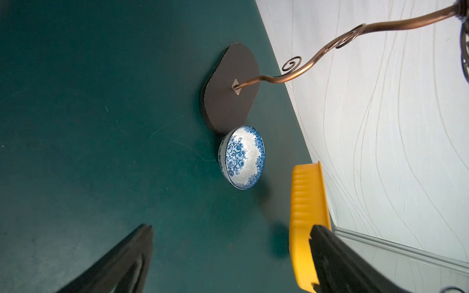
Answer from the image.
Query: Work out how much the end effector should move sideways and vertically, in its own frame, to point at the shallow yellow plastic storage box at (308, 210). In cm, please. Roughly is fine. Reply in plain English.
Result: The in-plane displacement from the gripper axis to the shallow yellow plastic storage box at (308, 210) amounts to 13 cm to the right and 13 cm down.
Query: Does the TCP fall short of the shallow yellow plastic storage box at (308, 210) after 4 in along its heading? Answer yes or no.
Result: yes
